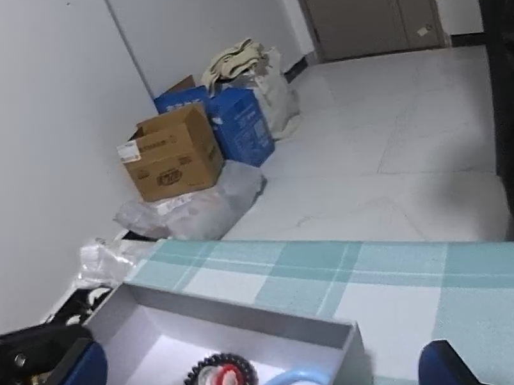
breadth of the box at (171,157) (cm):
29.2
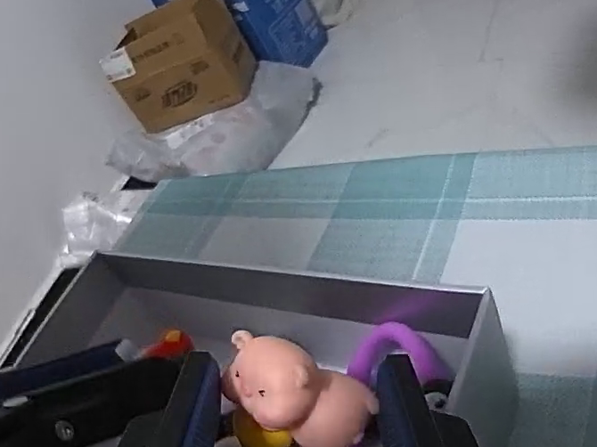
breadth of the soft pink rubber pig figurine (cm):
1.7
